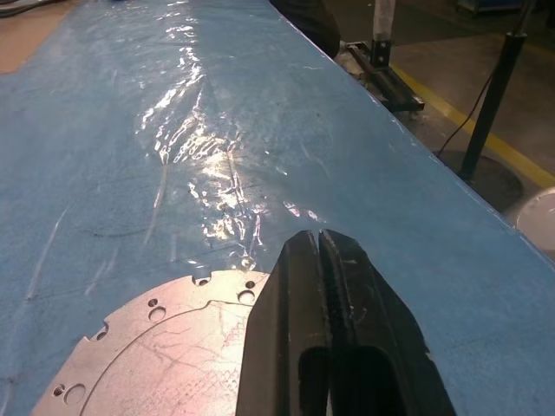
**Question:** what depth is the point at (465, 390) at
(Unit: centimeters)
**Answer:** Looks like 12 cm.

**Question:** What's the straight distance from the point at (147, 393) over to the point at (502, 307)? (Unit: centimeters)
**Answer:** The distance is about 14 cm.

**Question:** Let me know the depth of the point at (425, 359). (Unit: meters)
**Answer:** 0.06 m or so.

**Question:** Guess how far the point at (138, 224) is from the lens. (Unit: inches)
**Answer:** Its depth is about 8 in.

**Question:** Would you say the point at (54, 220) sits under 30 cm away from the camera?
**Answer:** Yep

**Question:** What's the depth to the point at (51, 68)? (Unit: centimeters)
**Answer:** 40 cm, roughly.

